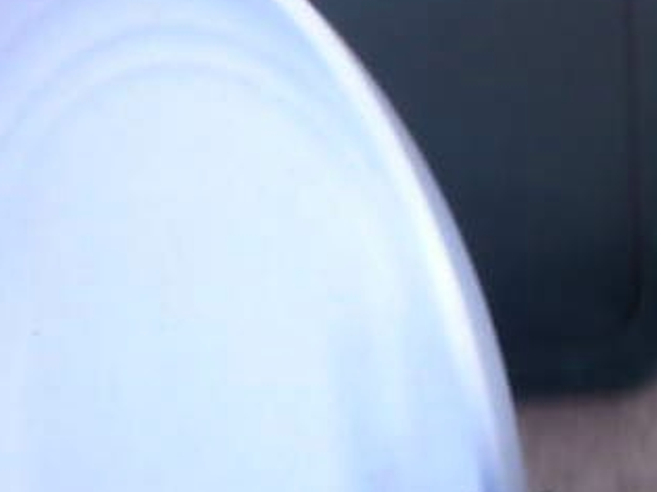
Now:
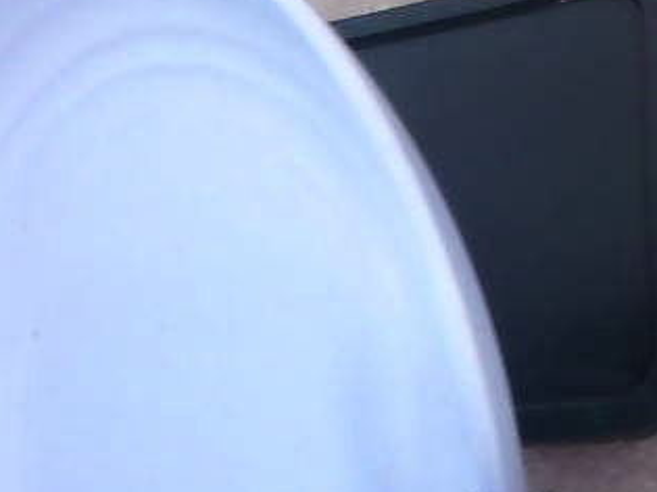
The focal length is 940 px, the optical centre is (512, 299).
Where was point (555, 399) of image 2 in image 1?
[527, 350]
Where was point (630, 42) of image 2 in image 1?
out of view
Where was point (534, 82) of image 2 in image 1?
out of view
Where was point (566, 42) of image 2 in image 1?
out of view
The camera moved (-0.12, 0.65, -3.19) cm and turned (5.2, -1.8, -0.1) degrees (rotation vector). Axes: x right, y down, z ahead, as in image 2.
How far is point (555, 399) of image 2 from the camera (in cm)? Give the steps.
Same point in image 1: (527, 350)
Lens distortion: small
Corrected for the turn = (527, 350) rotated by (-5.2, 1.8, 0.1) degrees = (557, 436)
Disparity in y = 436 - 399 = 37 px
Pixels from centre = 436 - 299 = 137 px
Depth = (focal length * move down - pixels from centre * move ahead) / disparity = (940 * 0.65 - 137 * (-3.19)) / 37 = (611 - (-437.03)) / 37 = 1048.03 / 37 = 28.3 cm
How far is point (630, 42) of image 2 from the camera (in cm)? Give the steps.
Same point in image 1: out of view, so can't triangulate
Depth ~ 31.1 cm
